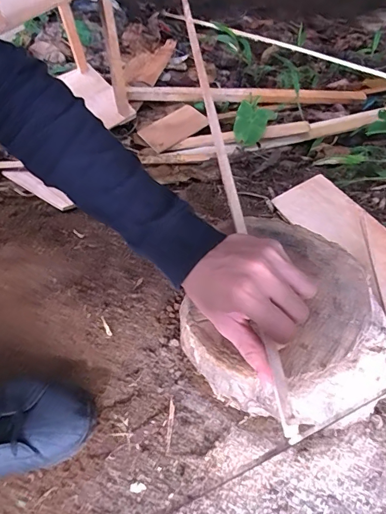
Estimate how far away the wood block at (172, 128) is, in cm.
98.9
